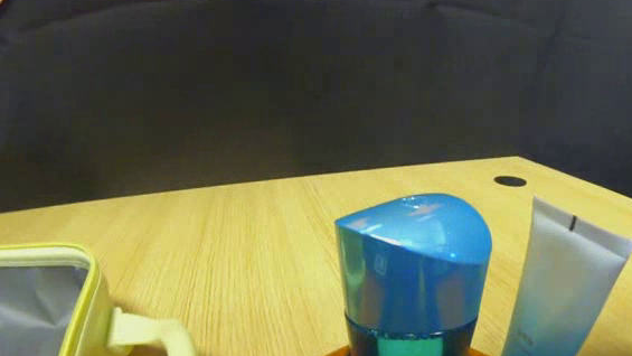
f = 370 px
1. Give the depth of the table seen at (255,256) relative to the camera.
around 34.4 centimeters
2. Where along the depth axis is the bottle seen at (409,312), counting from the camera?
around 9.0 centimeters
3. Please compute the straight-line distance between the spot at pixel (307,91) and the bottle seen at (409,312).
around 48.2 centimeters
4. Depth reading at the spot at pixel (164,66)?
around 47.4 centimeters
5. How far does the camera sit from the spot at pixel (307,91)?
around 53.1 centimeters
